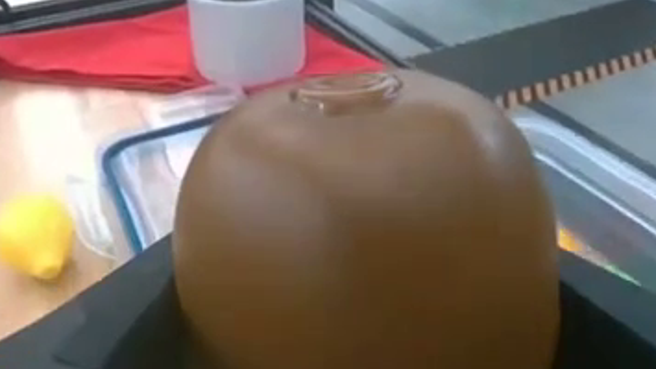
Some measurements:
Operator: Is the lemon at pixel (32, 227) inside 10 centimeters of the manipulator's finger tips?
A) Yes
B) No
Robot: B
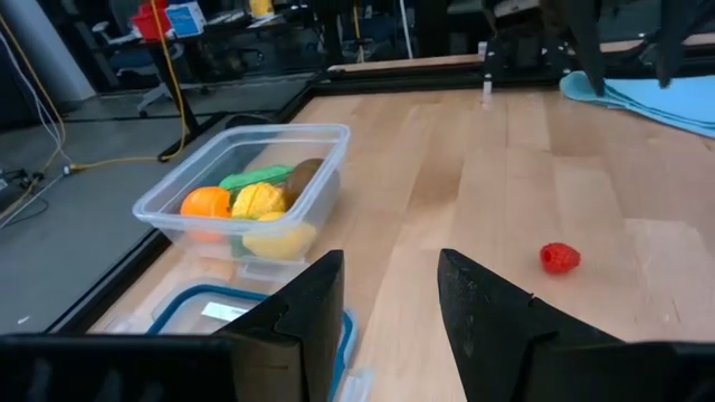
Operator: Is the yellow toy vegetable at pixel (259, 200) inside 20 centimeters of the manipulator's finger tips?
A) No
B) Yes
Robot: A
